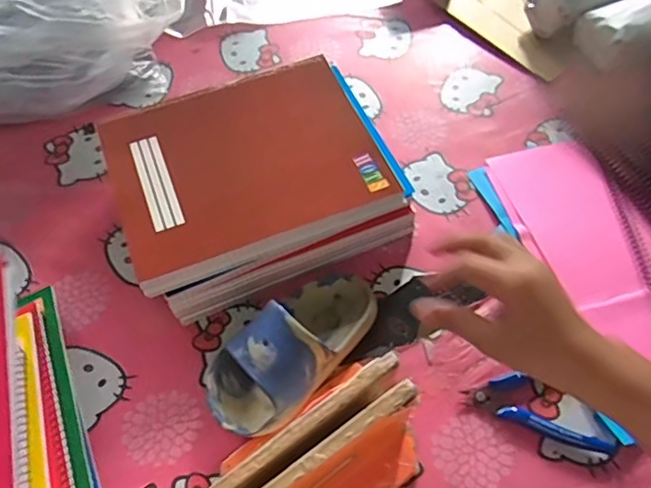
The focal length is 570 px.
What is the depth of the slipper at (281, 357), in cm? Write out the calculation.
Edge pixels: (218, 422), (362, 279)
True size parallel to the image plane ≈ 17.7 cm
Size in the image = √((362 − 218)² + (422 − 279)²) = 203 px
Depth = focal length × true size ÷ size in the image = 570 × 17.7 ÷ 203 = 49.7 cm
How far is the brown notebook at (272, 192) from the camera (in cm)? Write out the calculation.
Edge pixels: (120, 221), (380, 137)
True size parallel to the image plane ≈ 26.3 cm
Size in the image = √((380 − 120)² + (221 − 137)²) = 273 px
Depth = focal length × true size ÷ size in the image = 570 × 26.3 ÷ 273 = 54.9 cm
